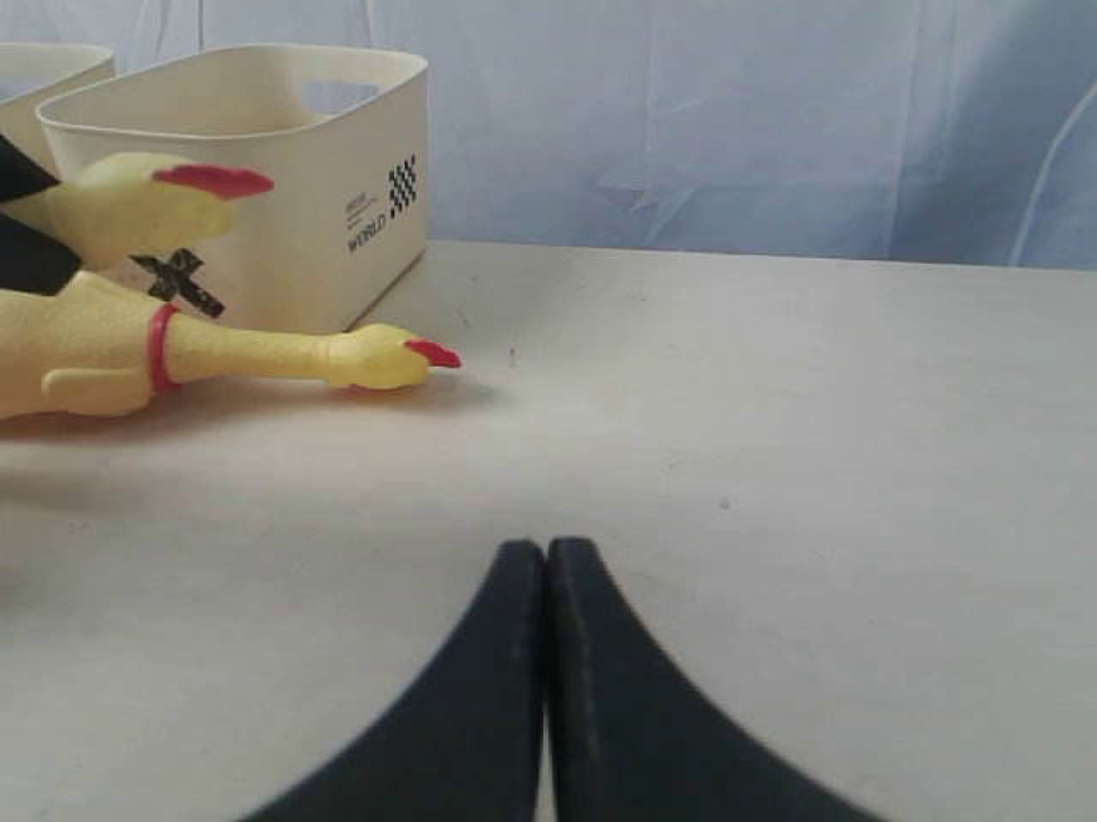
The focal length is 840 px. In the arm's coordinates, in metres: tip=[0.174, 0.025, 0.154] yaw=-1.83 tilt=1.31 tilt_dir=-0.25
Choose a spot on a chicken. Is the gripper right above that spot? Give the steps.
Chicken: at (93, 350)
Spot straight below the gripper: below the image
Gap right in the image ≈ -0.235 m
Gap up in the image ≈ 0.295 m
Image right, in the arm's axes = (cos(yaw), sin(yaw)) = (cos(-1.83), sin(-1.83)) = (-0.256, -0.967)
Image up, in the arm's axes = (-sin(yaw), cos(yaw)) = (0.967, -0.256)
Move = gap right × image right + gap up × image up = -0.235 × (-0.256, -0.967) + 0.295 × (0.967, -0.256) = (0.345, 0.152) m
Goal = tip + move = (0.174, 0.025) + (0.345, 0.152) = (0.519, 0.177) m
Length of the move = √(0.345² + 0.152²) = 0.377 m
Lined up (within 0.02 m)? 0.377 ≥ 0.02, so no
